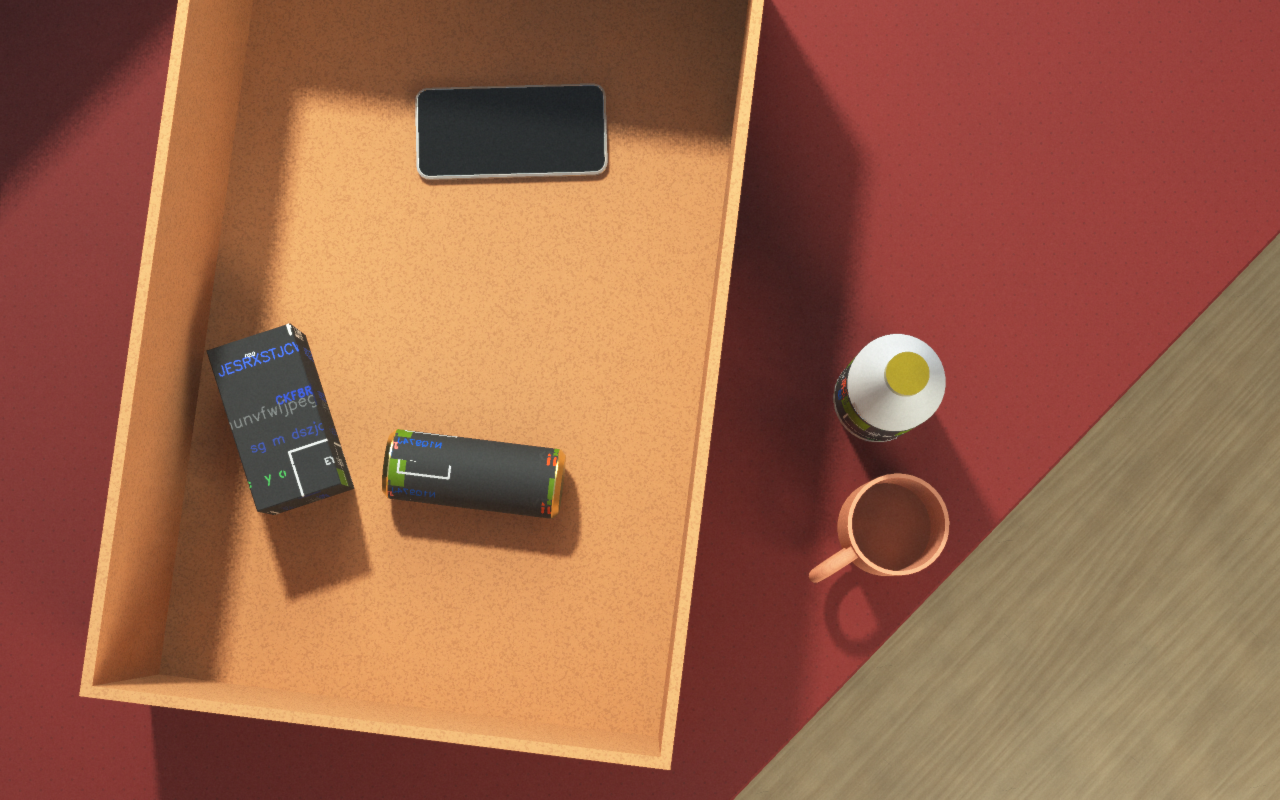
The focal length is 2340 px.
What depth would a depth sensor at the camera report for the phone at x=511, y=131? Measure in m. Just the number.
1.81
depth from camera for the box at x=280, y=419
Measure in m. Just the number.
1.72
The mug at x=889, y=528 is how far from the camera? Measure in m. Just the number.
1.79
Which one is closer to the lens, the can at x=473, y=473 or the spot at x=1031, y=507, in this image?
can at x=473, y=473
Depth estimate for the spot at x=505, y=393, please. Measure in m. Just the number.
1.80
